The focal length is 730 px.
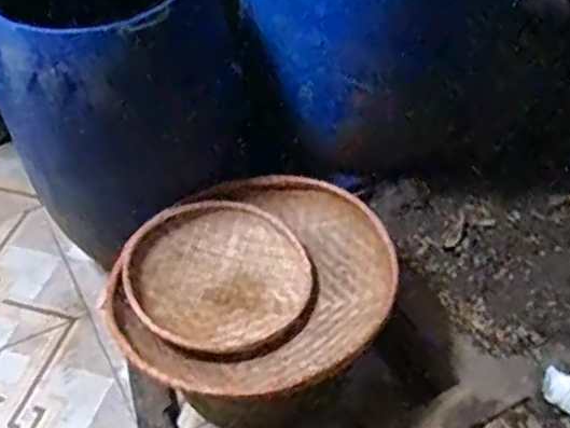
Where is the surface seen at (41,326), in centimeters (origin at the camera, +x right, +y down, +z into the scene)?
(-58.8, 27.1, 179.4)

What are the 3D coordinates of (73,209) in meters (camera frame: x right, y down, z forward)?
(-0.479, -0.010, 1.681)

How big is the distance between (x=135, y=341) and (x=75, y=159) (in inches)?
18.14

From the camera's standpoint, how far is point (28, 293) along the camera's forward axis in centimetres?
186.1

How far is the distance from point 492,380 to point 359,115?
697 millimetres

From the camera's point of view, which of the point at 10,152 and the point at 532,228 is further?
the point at 10,152

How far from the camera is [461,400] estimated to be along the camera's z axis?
4.746 ft

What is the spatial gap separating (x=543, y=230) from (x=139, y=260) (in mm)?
945

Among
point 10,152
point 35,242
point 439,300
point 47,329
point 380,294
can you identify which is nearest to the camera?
point 380,294

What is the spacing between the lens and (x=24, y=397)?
66.05 inches

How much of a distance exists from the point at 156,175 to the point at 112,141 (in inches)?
5.60

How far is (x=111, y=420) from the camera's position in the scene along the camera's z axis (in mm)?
1607

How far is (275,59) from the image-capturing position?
1654mm

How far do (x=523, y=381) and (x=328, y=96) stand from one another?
76.3 cm

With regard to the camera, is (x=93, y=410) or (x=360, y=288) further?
(x=93, y=410)

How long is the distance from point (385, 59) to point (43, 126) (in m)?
0.769

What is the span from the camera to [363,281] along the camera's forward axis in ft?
4.760

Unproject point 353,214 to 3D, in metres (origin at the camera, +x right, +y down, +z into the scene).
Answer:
(0.150, 0.000, 1.588)

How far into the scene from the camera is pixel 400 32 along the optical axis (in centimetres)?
164.6

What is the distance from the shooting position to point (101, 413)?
1623 millimetres

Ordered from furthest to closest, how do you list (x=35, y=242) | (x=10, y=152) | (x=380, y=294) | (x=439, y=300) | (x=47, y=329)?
(x=10, y=152) > (x=35, y=242) > (x=47, y=329) > (x=439, y=300) > (x=380, y=294)

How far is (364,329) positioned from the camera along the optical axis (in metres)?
1.343

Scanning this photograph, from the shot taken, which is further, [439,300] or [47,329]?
[47,329]
